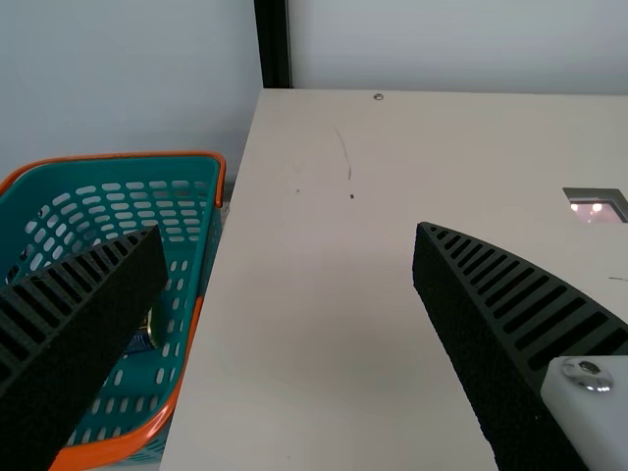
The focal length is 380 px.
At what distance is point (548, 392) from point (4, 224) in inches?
21.81

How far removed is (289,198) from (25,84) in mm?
510

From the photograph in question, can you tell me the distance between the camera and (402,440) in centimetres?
25.6

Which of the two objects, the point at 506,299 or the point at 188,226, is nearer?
the point at 506,299

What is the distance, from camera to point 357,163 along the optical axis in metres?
0.443

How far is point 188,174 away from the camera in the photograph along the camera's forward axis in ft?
1.779

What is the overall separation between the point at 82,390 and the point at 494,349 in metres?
0.092

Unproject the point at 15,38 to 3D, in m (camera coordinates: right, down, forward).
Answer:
(-0.430, -0.274, 0.546)

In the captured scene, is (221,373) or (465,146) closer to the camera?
(221,373)

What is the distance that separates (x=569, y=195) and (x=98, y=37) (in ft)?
2.117

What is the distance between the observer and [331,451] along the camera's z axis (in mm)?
252

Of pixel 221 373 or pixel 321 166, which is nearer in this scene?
pixel 221 373

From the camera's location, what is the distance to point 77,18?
1.720 feet

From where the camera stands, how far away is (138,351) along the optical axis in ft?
1.689

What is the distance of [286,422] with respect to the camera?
0.867ft

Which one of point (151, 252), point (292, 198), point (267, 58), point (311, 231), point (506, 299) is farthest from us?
point (267, 58)

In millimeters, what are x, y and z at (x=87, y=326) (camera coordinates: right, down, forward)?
(-53, 22, 88)

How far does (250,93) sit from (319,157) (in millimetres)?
228

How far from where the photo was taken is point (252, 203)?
0.402m

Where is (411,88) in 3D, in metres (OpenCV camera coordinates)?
(0.149, -0.215, 0.584)

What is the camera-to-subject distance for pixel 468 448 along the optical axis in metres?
0.252

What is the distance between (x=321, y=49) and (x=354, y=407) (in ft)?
1.555

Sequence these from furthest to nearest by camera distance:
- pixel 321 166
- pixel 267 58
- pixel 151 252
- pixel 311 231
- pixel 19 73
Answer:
pixel 19 73, pixel 267 58, pixel 321 166, pixel 311 231, pixel 151 252
